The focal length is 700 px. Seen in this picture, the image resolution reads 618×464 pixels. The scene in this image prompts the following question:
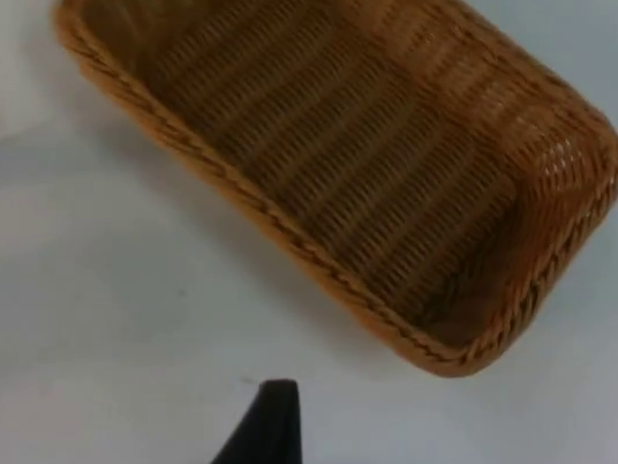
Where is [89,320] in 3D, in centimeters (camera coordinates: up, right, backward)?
(-4.4, -11.1, -36.0)

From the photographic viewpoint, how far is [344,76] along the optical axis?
44.8cm

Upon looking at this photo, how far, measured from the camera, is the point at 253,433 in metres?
0.092

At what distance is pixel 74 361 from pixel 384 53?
0.267m

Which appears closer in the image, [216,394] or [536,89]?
[216,394]

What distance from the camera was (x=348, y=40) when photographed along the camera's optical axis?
0.460 meters

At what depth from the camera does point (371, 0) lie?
1.465 feet

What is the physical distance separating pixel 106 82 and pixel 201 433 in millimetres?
175

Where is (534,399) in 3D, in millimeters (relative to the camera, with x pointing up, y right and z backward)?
(-93, 125, -393)

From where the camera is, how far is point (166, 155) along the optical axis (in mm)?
407

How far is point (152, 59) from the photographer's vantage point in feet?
1.368

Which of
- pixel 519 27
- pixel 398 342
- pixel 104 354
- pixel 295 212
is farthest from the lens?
pixel 519 27

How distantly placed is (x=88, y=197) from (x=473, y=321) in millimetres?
214

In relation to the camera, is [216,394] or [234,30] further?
[234,30]

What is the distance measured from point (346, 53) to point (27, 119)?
19.7cm

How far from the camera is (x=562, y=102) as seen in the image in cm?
41.3

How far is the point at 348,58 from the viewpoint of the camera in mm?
455

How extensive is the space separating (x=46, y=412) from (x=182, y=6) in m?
0.240

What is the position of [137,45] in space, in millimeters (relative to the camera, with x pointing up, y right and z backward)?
(106, -98, -407)

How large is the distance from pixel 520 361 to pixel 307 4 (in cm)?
25.9

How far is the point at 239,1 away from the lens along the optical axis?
0.448m

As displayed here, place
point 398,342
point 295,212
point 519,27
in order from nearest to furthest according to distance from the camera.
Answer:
1. point 398,342
2. point 295,212
3. point 519,27

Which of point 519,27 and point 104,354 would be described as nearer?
point 104,354
